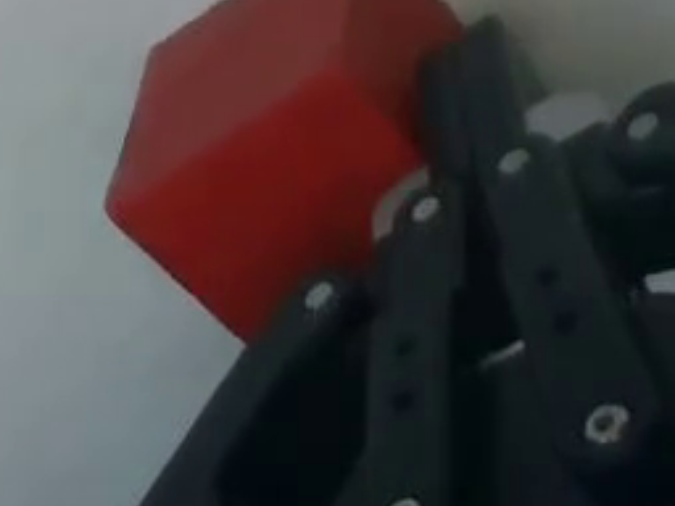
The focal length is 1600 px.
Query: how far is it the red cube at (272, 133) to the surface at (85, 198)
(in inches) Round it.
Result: Approximately 3 in
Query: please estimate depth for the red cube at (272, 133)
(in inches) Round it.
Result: Approximately 10 in
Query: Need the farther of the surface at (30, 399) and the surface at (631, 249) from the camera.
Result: The surface at (30, 399)
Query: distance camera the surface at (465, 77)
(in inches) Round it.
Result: Approximately 10 in
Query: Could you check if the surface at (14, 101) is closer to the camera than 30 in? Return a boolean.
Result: True
